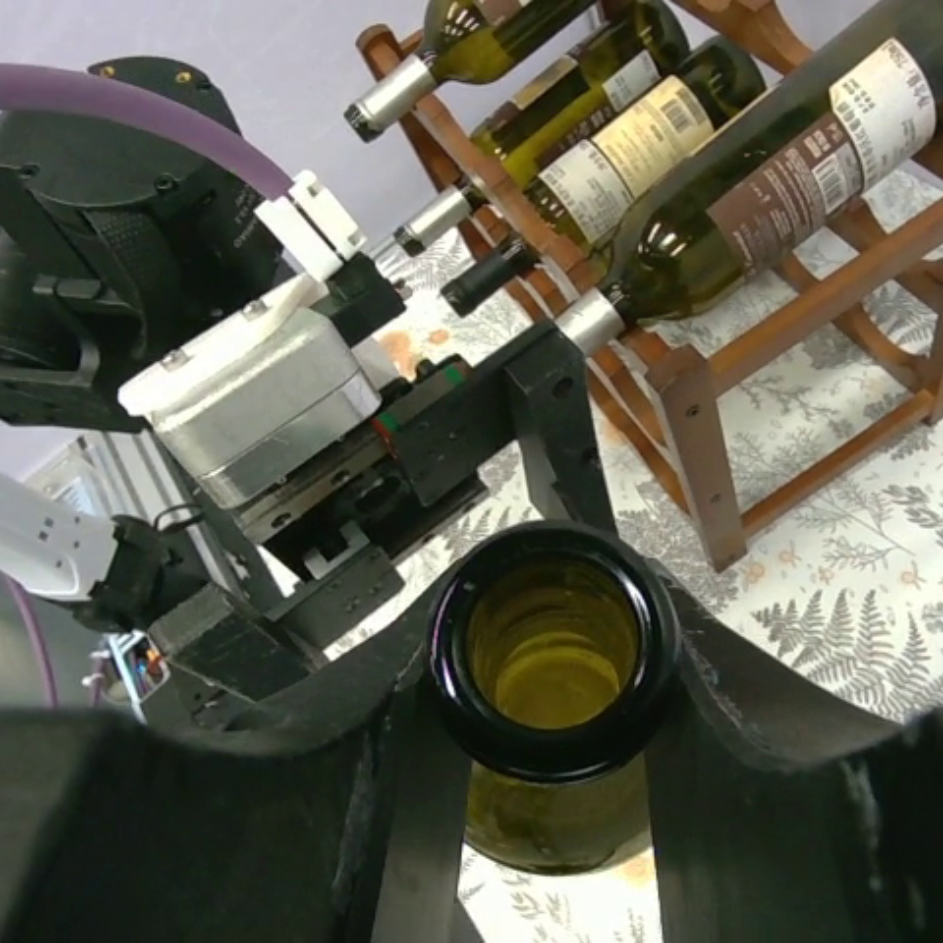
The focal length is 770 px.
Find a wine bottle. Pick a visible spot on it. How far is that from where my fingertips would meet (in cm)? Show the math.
Where the fingertips would meet: at (554, 580), depth: about 14.9 cm
Wine bottle: at (898, 77), depth: about 37.4 cm
Forward = object depth - fingertip depth = 37.4 - 14.9 = 22.5 cm
Right of the fingertips: about 16.6 cm
Down from the fingertips: about -21.7 cm
Distance = sqrt(forward^2 + right^2 + down^2) = sqrt(22.5^2 + 16.6^2 + (-21.7)^2) = 35.4 cm
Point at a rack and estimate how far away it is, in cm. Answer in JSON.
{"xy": [659, 391], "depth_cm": 37.8}
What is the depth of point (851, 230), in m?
0.550
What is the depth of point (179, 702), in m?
0.689
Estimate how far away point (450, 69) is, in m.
0.568
